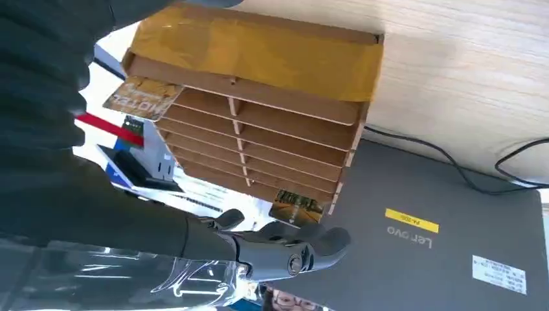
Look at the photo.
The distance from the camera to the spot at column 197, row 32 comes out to 0.230 m.
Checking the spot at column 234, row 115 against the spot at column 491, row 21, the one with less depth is the spot at column 491, row 21.
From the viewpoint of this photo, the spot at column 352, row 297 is 0.346 m away.
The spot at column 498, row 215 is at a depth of 0.397 m.
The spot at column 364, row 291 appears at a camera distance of 0.349 m.
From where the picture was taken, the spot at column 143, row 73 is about 0.237 m away.
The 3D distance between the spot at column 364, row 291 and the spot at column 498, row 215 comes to 0.230 m.
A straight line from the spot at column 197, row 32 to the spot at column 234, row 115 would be 0.073 m long.
